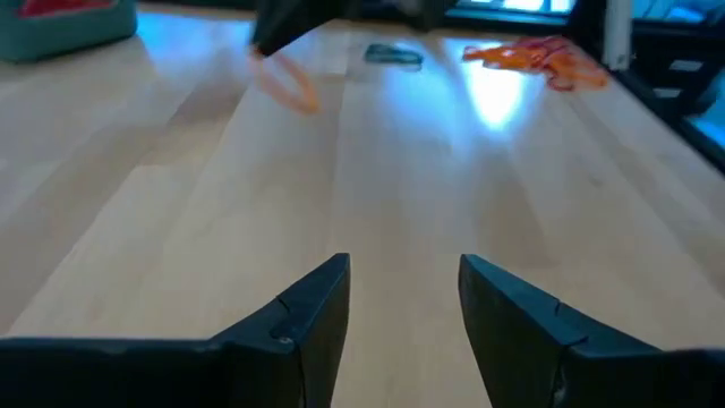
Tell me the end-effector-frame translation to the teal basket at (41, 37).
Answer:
313 millimeters left, then 88 millimeters up, then 274 millimeters forward
